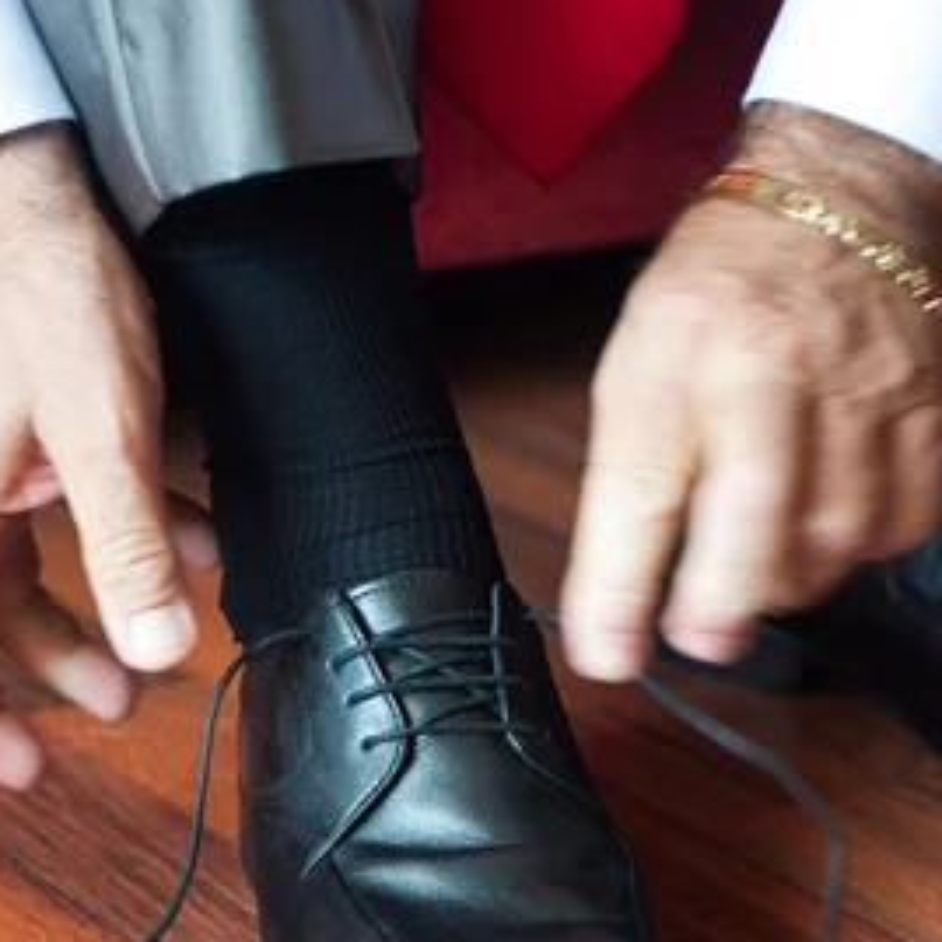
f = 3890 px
the shirt cuff located at (919,19) to the gold bracelet located at (845,236) straight line - 7.3 cm
